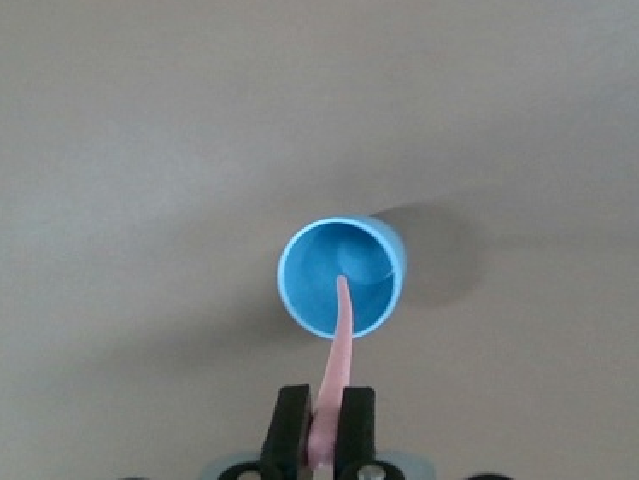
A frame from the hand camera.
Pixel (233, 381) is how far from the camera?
about 22.3 inches

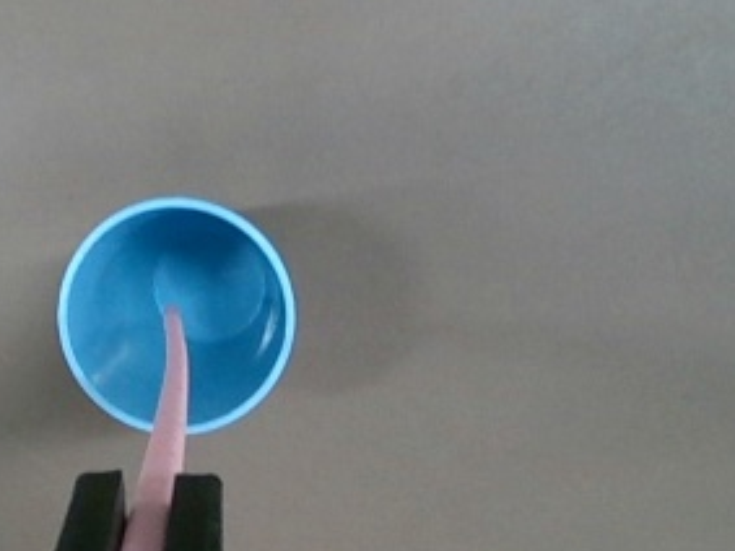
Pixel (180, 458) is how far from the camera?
about 7.7 inches

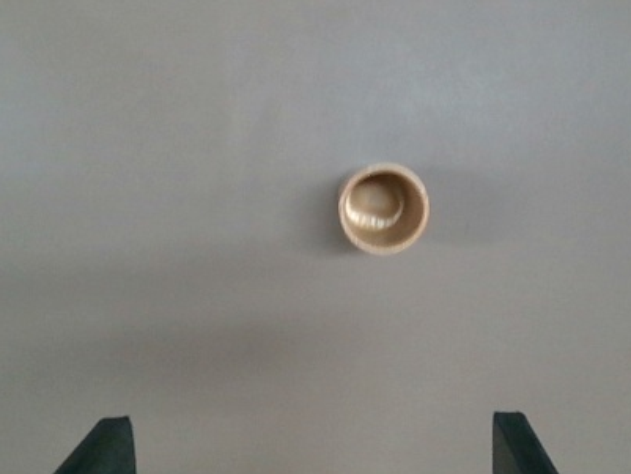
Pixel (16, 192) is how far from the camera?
about 26.8 inches

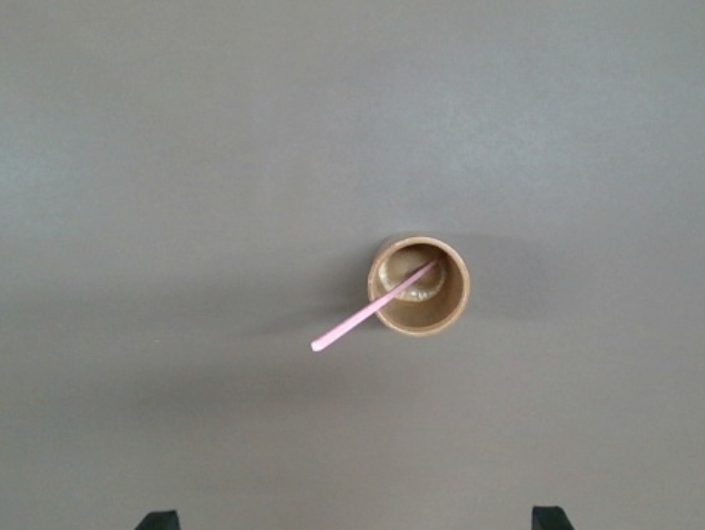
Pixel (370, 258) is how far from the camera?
about 23.3 inches

